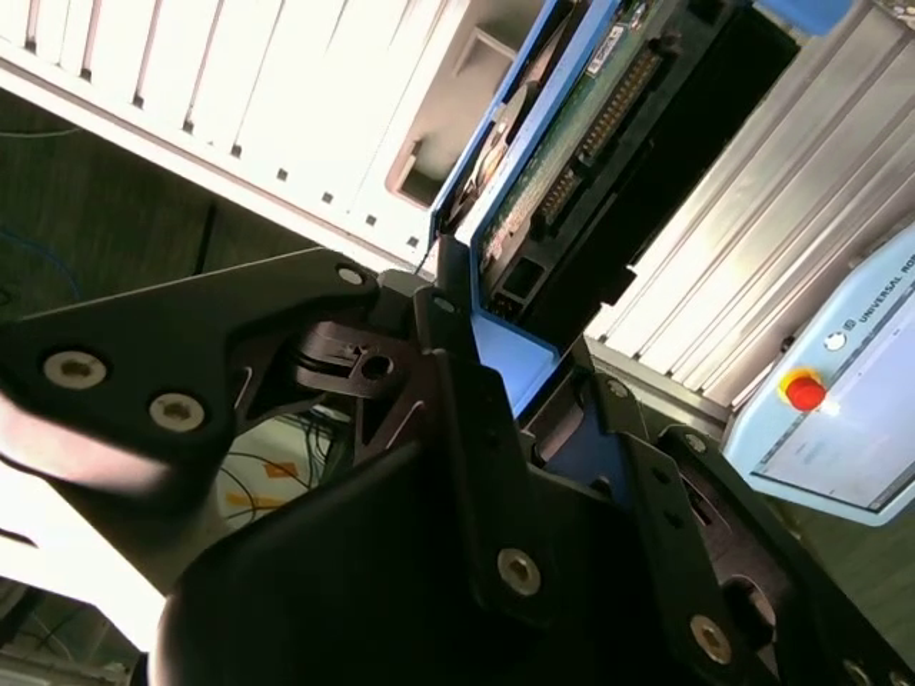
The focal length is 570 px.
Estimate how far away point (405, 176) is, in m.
0.421
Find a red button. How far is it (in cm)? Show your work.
Location: (805, 392)
Edges: (792, 381), (817, 406)
Span in pixels = sqrt((817 - 792)^2 + (406 - 381)^2) = 35 px
Real span ≈ 3.0 cm
Distance = focal length * real span / span in pixels = 570 * 3.0 / 35 = 48.9 cm
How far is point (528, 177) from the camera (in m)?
0.144
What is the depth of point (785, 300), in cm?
50.4
